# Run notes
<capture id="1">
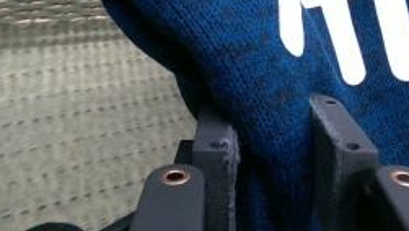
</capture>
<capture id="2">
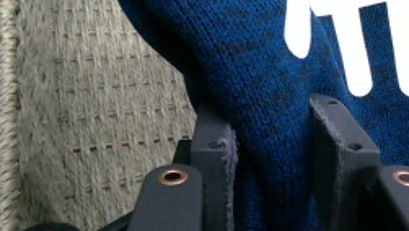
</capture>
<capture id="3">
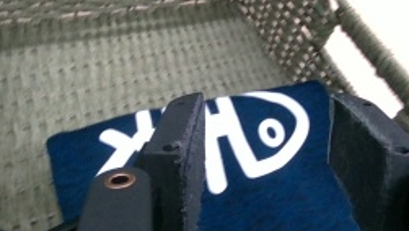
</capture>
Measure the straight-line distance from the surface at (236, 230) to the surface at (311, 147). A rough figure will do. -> 83 mm
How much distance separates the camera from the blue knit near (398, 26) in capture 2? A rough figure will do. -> 120 mm
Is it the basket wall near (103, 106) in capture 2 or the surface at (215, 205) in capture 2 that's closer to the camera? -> the surface at (215, 205) in capture 2
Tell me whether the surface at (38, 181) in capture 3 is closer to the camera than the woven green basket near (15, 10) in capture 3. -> yes
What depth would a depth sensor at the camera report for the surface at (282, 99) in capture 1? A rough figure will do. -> 87 mm
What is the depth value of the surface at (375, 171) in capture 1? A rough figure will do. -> 68 mm
